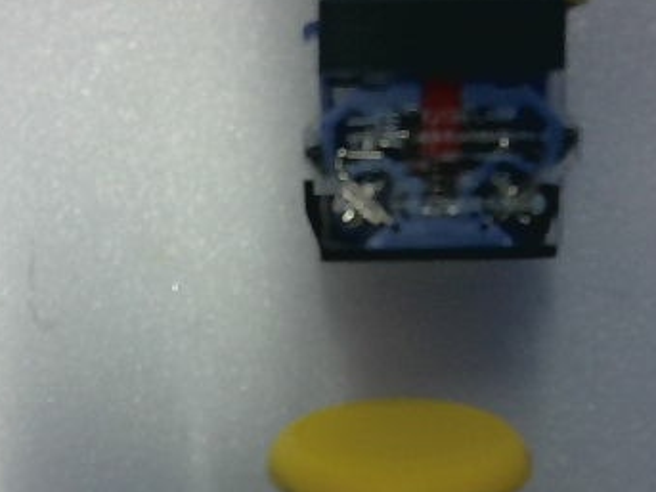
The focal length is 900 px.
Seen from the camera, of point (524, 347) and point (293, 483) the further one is point (524, 347).
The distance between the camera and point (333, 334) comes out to 17.3cm.
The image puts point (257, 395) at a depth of 17.5cm.
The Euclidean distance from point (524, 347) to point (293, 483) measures 5.6cm.
